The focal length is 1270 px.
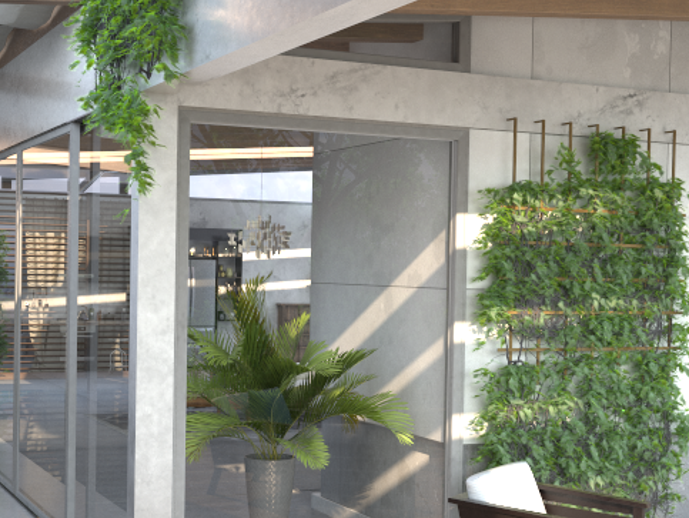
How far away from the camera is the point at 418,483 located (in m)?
7.51

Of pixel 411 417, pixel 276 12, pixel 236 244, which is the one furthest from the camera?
pixel 411 417

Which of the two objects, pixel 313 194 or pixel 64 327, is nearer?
pixel 313 194

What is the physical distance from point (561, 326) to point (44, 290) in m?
3.65

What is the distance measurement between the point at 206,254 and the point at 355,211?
3.10ft

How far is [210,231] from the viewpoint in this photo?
6964 mm

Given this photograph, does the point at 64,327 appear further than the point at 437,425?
Yes

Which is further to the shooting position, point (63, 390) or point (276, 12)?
point (63, 390)

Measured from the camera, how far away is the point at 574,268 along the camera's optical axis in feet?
25.0

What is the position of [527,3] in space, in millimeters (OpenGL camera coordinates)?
(1029, 1437, -7172)

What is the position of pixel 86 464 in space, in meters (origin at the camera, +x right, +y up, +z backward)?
(-1.66, -1.32, -8.10)

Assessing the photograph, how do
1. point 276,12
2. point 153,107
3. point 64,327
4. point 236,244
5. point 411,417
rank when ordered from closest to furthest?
point 276,12 → point 153,107 → point 236,244 → point 411,417 → point 64,327

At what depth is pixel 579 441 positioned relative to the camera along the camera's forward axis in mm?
7800

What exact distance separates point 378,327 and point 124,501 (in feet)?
5.83

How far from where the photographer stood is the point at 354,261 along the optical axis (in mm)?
7332

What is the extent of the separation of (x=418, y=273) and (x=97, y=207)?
81.4 inches

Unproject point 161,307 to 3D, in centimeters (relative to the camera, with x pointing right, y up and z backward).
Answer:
(-98, -26, -679)

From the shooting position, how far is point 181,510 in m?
6.85

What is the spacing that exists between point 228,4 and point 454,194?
2.51m

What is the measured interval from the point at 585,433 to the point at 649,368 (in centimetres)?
61

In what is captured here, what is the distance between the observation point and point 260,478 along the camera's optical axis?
23.2ft

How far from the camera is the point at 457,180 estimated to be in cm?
757

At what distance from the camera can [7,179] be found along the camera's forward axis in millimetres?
10297
